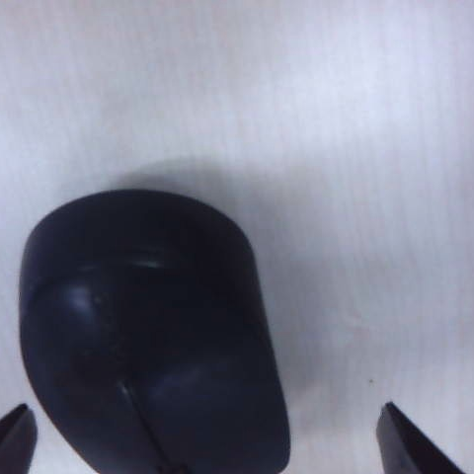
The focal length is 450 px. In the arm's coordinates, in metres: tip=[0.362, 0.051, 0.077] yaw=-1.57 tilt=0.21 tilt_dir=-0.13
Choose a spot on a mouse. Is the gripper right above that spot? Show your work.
Mouse: pixel (149, 332)
Spot straight below the gripper: (209, 382)
Gap right in the picture ~ -0.013 m
Gap up in the picture ~ 0.014 m
Picture right, in the arm's axes = (cos(yaw), sin(yaw)) = (cos(-1.57), sin(-1.57)) = (0.001, -1.000)
Picture up, in the arm's axes = (-sin(yaw), cos(yaw)) = (1.000, 0.001)
Move = gap right * picture right + gap up * picture up = -0.013 * (0.001, -1.000) + 0.014 * (1.000, 0.001) = (0.014, 0.013) m
New position = tip + move = (0.362, 0.051) + (0.014, 0.013) = (0.376, 0.064) m
Length of the move = sqrt(0.014**2 + 0.013**2) = 0.019 m
Lined up (within 0.02 m)? 0.019 < 0.02, so yes
